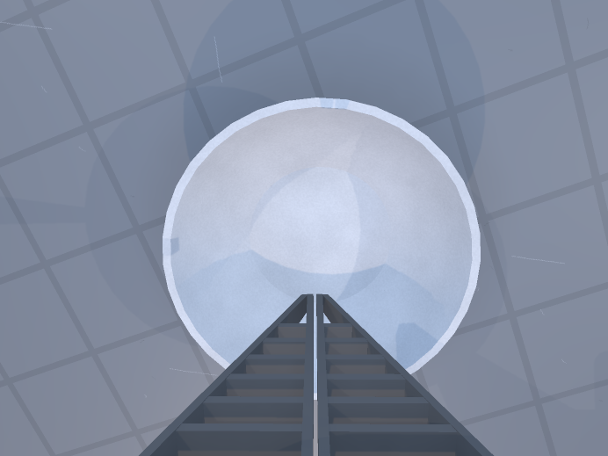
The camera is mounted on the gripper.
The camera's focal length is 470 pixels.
Operator: If I'm looking through this camera, how far away is the bowl at (322,230)?
Robot: 20.1 cm
Operator: which of pixel (161,345) and pixel (103,37) does the camera see from farther away
Robot: Pixel (161,345)
Operator: Which one's further back, pixel (199,351) or pixel (407,360)?
Robot: Pixel (199,351)
Operator: Who is nearer to the camera, pixel (274,10) or pixel (507,304)?
Robot: Pixel (274,10)
Operator: Estimate the camera's range to pixel (171,124).
Robot: 19.6 cm
